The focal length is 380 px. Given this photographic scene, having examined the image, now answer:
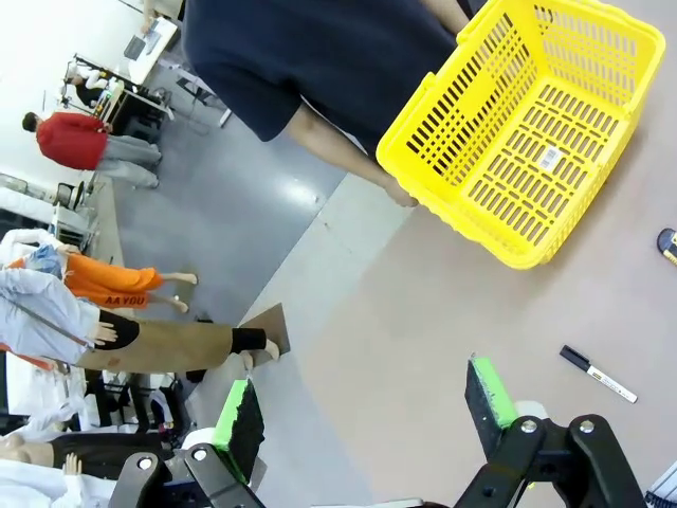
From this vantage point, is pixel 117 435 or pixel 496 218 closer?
pixel 496 218

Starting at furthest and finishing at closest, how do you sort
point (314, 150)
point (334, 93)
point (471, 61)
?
point (314, 150)
point (334, 93)
point (471, 61)

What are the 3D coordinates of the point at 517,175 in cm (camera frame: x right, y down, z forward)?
(28.4, -12.7, 54.4)

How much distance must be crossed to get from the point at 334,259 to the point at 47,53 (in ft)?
14.801

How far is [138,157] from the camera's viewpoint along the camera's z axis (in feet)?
11.324

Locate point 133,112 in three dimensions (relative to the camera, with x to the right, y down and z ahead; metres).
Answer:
(-2.364, -1.677, 3.825)

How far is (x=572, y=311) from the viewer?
45.6cm

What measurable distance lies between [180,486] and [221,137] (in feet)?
10.913

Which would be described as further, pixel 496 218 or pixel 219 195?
pixel 219 195

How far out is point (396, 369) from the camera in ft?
2.000

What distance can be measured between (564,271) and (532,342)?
0.362ft

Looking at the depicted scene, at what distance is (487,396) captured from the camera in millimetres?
110

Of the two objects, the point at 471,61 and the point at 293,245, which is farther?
the point at 293,245

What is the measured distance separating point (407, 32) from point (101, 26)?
15.757 ft

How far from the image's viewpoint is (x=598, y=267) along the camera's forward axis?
44.6cm

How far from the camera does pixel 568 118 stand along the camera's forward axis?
0.506 metres

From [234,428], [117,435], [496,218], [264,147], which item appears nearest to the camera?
[234,428]

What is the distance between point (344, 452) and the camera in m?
1.619

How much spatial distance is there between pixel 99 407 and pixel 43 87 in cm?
404.4

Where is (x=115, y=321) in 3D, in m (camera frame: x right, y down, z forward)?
(-0.928, 0.272, 1.414)

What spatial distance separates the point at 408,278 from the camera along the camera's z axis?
0.636 metres

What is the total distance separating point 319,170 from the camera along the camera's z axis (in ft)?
7.230

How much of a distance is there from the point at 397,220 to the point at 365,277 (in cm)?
110.4
